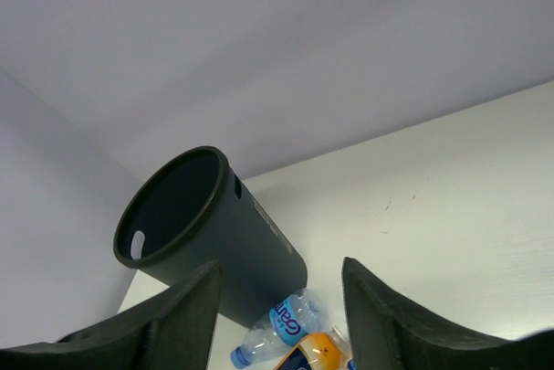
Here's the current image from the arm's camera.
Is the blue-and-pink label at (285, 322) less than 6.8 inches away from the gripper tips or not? no
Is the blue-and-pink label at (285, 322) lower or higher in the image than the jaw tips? lower
